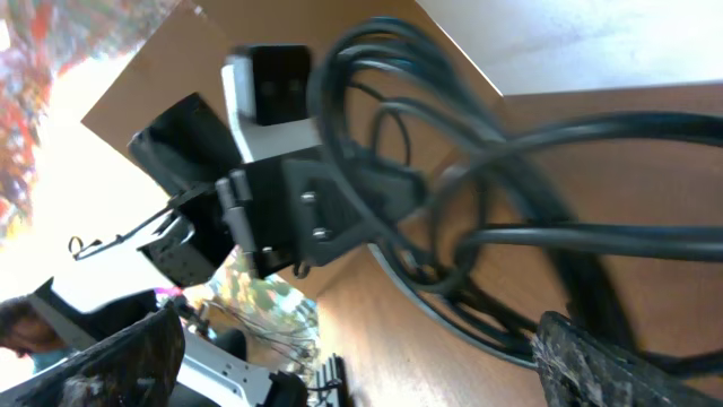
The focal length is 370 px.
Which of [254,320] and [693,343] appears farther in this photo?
[254,320]

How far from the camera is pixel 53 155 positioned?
8.107ft

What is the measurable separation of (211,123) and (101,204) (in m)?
2.865

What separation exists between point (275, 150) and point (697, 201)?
47.3cm

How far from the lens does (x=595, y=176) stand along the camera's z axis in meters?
0.558

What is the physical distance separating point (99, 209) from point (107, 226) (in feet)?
0.427

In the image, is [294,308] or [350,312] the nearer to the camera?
[350,312]

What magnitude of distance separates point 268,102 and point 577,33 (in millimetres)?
647

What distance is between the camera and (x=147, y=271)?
0.335 meters

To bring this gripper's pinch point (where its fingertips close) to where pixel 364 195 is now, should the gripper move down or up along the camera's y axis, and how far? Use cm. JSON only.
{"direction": "up", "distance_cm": 3.8}

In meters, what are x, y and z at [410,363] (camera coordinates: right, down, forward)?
(0.084, 0.263, 0.595)

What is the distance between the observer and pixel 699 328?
1.086 ft

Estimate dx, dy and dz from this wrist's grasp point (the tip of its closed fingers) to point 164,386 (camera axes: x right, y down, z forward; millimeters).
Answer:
(-46, 9, -8)

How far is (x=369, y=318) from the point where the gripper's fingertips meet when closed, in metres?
0.727

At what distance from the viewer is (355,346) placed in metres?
0.756

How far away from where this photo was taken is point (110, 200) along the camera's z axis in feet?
8.422

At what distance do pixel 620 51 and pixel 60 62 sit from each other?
3.020 m

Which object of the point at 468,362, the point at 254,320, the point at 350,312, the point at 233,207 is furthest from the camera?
the point at 254,320

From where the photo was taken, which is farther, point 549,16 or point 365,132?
point 365,132

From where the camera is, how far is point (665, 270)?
38.7 centimetres

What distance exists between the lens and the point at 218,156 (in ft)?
0.880

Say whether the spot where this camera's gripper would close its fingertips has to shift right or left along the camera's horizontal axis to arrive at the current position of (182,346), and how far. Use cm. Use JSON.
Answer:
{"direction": "left", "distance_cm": 4.6}

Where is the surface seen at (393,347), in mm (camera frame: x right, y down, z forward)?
(63, 261, 657)

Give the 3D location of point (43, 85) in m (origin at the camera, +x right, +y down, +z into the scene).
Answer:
(-2.056, -0.759, 2.371)

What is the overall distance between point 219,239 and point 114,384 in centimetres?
25.2

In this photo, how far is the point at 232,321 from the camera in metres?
3.016

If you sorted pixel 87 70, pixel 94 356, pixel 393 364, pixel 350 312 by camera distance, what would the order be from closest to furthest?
pixel 94 356
pixel 393 364
pixel 350 312
pixel 87 70
